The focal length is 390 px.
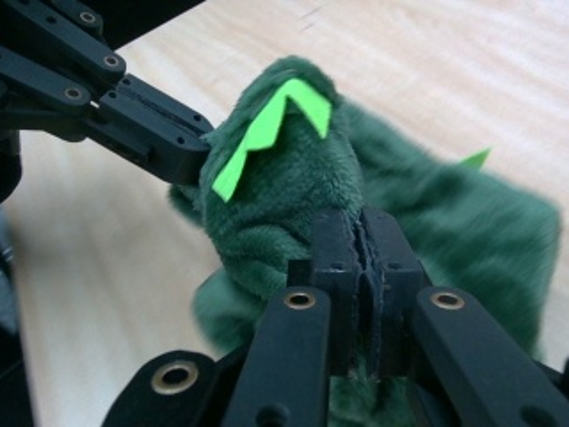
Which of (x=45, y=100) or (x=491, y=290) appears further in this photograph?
(x=45, y=100)

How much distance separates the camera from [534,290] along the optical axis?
3.97 inches

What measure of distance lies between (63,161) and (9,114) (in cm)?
22.6

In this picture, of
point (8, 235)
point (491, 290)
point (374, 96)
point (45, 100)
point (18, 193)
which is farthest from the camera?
point (18, 193)

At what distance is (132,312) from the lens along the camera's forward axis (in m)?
0.221

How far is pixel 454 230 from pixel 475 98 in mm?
162

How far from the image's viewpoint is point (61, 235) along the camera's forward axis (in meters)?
0.279

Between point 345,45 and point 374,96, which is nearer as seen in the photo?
point 374,96

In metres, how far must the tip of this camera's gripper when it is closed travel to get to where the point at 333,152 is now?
0.026

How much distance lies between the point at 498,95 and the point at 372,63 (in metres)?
0.100

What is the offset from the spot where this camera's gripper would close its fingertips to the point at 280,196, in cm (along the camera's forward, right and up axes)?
(1.0, -1.9, 1.2)

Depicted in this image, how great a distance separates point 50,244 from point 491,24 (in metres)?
0.361

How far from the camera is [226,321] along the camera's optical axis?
0.128 m

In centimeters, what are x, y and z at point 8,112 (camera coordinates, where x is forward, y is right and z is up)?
(13.2, -8.9, 3.2)

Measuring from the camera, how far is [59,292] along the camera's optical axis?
24.6 cm

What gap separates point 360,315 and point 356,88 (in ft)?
0.767

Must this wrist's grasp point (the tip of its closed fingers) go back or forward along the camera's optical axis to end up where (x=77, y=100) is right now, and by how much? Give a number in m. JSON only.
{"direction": "forward", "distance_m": 0.026}

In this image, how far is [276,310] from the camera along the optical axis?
0.067 metres

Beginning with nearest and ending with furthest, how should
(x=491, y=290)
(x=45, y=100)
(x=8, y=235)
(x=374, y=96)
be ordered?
1. (x=491, y=290)
2. (x=45, y=100)
3. (x=374, y=96)
4. (x=8, y=235)

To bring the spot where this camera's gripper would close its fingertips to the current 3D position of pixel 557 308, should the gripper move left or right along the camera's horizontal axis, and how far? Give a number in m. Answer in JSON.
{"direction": "right", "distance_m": 0.098}

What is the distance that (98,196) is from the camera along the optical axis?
11.56 inches

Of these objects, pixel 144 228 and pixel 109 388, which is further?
pixel 144 228

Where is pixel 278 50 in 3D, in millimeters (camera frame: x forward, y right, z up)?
(349, -5, 147)

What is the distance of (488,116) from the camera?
230 mm

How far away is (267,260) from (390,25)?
28.4 cm

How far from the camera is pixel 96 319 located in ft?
0.737

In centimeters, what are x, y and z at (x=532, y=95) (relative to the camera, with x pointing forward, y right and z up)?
(23.0, 15.6, 7.5)
